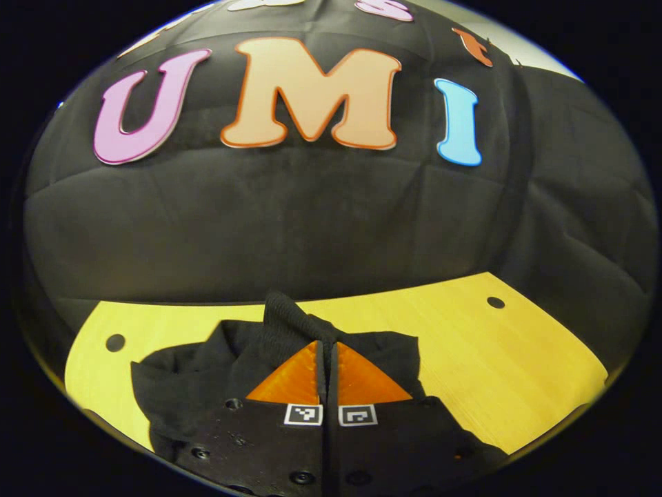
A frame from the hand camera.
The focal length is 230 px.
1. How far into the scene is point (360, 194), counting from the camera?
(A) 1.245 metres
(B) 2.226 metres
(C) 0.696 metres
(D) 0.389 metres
D
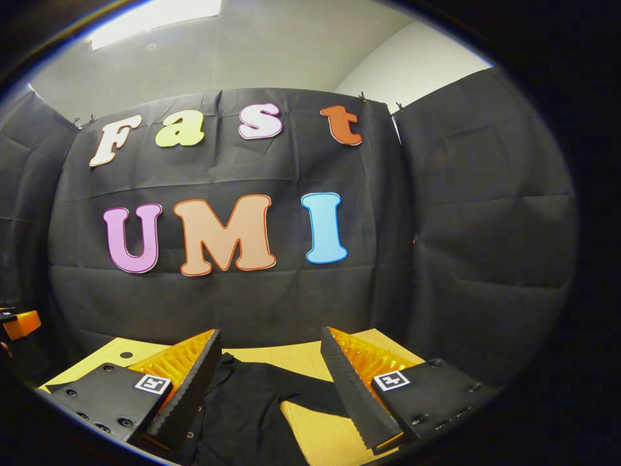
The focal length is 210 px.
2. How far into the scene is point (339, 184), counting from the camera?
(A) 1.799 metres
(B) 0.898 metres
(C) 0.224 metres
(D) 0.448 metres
B
